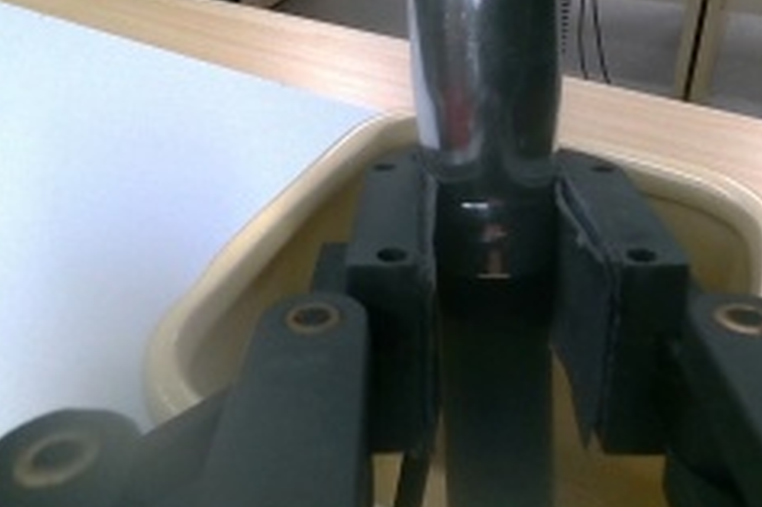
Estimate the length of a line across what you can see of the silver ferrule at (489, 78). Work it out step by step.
Physical span ~ 1.9 cm
Edges: (414, 80), (559, 77)
Span in the image = sqrt((559 - 414)**2 + (80 - 77)**2) = 145 px
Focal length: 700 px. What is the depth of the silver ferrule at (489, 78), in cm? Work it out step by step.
Distance = focal length * physical span / span in the image = 700 * 1.9 / 145 = 9.2 cm
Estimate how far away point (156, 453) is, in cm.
6.1
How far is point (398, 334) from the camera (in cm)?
7.4
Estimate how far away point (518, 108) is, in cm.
8.8
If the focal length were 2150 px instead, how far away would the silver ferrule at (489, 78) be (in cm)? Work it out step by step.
Distance = focal length * physical span / span in the image = 2150 * 1.9 / 145 = 28.2 cm
